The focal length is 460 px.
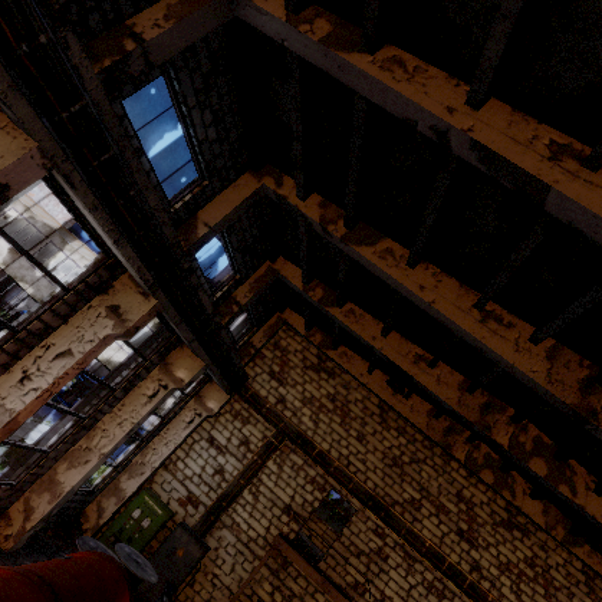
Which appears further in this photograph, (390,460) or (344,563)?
(390,460)

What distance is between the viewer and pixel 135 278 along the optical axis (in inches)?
370

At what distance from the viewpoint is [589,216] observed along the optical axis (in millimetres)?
5226

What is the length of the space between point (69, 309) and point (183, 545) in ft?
33.0

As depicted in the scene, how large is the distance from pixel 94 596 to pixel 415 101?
975 centimetres

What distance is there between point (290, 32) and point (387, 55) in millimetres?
1474

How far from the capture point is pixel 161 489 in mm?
17043

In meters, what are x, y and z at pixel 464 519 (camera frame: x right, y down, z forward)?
(5.93, 7.83, 16.09)

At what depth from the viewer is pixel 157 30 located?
6.54 m

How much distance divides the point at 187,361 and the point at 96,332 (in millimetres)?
4596

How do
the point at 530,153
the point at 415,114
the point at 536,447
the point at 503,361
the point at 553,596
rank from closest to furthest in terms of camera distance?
the point at 530,153 → the point at 415,114 → the point at 503,361 → the point at 536,447 → the point at 553,596

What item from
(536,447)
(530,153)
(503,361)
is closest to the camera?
(530,153)

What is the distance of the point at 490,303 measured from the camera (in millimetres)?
9546

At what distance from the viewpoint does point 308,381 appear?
724 inches

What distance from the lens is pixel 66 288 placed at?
30.1 feet

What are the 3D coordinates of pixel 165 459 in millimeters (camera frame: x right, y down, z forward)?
(-4713, 5628, 17215)

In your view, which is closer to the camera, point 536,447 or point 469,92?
point 469,92

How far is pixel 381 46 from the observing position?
6.32 metres

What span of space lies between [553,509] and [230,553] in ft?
37.5

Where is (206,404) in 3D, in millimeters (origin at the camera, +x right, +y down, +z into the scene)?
(-3437, 3846, 17785)

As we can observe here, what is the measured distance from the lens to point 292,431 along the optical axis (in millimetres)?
17532

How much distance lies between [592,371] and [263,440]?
39.2ft

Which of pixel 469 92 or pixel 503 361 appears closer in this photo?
pixel 469 92
